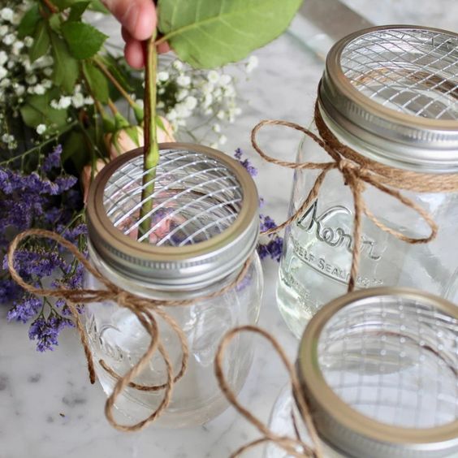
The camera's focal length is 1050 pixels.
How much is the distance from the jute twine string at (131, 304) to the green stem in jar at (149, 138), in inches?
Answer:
2.7
